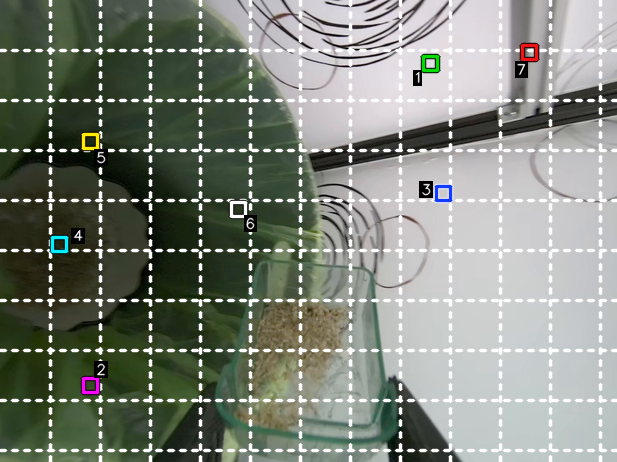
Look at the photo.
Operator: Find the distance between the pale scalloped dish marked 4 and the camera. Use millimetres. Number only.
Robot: 265
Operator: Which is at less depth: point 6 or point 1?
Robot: point 6
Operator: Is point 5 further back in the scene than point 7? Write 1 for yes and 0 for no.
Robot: 0
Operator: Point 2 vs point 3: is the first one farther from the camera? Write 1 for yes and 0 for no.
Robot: 0
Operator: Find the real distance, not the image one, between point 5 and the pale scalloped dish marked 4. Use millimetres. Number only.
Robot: 103
